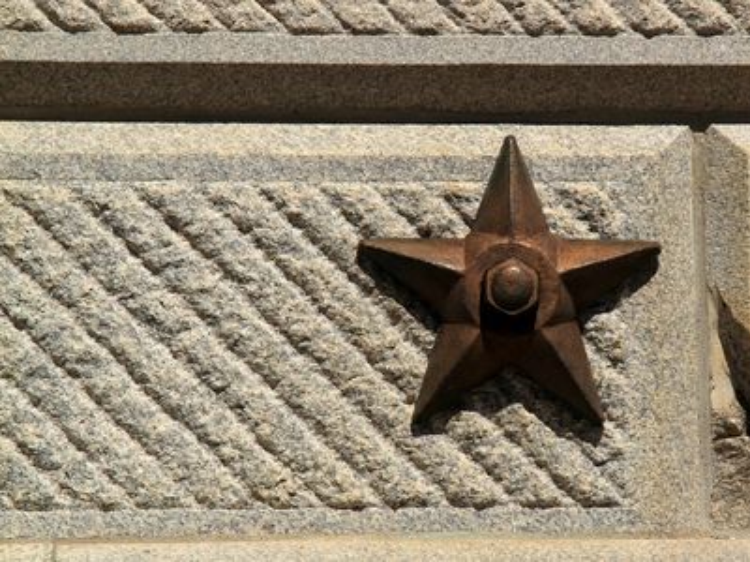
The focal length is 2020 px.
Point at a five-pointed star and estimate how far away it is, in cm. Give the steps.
Location: (509, 295)
Opposite edges: (366, 268), (655, 257)
Apparent size = sqrt((655 - 366)^2 + (268 - 257)^2) = 289 px
Physical size: about 27.0 cm
Distance = focal length * physical size / apparent size = 2020 * 27.0 / 289 = 188.7 cm
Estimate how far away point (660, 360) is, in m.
1.927
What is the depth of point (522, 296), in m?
1.853
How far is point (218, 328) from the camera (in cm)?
190.0
